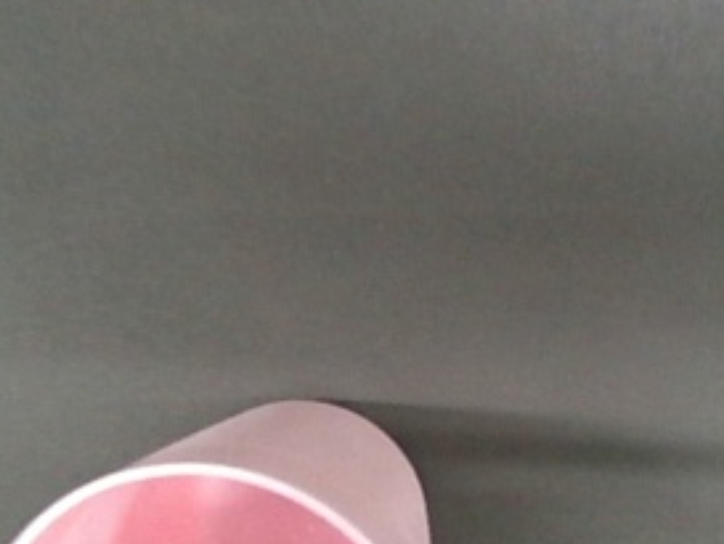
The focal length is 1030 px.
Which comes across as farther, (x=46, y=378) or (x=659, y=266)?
(x=46, y=378)

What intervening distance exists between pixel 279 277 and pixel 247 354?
2.0 cm

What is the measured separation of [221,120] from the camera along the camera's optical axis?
239 mm

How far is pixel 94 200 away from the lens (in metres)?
0.245

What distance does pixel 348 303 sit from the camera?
23.9 centimetres

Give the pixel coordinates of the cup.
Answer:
(319, 524)

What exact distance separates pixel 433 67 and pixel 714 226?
0.073 m

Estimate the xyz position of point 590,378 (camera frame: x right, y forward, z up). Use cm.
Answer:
(5.2, 23.3, -2.4)

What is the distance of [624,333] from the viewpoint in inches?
9.08

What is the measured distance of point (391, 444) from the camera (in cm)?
23.6

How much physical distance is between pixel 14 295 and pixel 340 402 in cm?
8.2

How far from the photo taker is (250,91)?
9.33 inches

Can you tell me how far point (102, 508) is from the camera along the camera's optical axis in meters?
0.190

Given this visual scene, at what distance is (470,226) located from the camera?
233mm

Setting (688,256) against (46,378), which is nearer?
(688,256)

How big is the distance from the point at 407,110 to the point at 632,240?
0.193ft

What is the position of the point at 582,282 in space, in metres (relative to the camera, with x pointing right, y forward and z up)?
(0.050, 0.231, -0.002)
